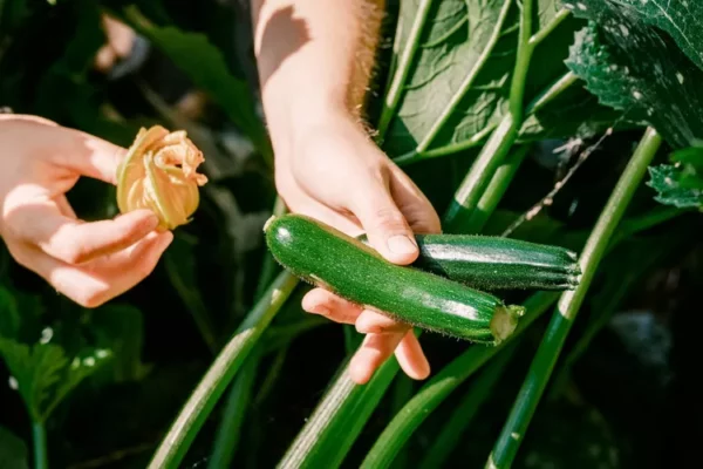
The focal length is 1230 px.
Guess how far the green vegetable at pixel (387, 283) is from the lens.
77.2 centimetres

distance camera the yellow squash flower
83.2 centimetres

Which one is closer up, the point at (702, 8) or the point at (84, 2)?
The point at (702, 8)

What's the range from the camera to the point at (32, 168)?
85.8 centimetres

